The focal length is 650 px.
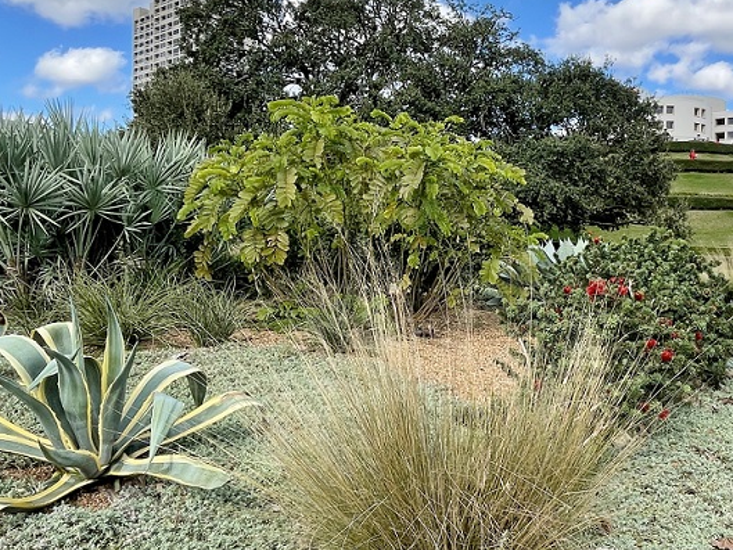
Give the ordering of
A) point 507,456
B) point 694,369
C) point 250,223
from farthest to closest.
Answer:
point 250,223
point 694,369
point 507,456

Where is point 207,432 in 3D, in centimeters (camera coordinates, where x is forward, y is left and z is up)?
(303, 72, -72)

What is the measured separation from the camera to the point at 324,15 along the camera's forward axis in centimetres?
1874

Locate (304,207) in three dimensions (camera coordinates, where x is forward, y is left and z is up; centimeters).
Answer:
(521, 48, 53)

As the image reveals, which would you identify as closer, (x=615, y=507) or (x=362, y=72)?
(x=615, y=507)

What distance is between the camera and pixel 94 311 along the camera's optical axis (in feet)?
15.7

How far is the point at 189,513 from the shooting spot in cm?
242

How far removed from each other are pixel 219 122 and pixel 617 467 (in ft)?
46.9

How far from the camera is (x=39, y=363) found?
9.26 feet

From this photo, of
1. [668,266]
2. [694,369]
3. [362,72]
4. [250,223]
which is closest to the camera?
[694,369]

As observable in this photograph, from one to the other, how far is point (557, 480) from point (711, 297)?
327 centimetres

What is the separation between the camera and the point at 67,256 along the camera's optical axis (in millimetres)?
5918

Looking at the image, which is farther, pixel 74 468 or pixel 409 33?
pixel 409 33

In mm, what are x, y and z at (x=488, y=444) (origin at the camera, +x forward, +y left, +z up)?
(2052, -395, -545)

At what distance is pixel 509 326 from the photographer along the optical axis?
4802mm

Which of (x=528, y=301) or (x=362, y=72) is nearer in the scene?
(x=528, y=301)

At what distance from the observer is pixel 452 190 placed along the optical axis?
5.23 metres

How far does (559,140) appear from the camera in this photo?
12.6m

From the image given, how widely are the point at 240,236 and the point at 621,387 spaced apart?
12.0 feet

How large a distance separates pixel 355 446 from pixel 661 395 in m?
2.39

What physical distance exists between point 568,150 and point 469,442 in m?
11.2

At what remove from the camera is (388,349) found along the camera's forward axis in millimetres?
2360

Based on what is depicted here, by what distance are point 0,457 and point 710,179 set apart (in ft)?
138
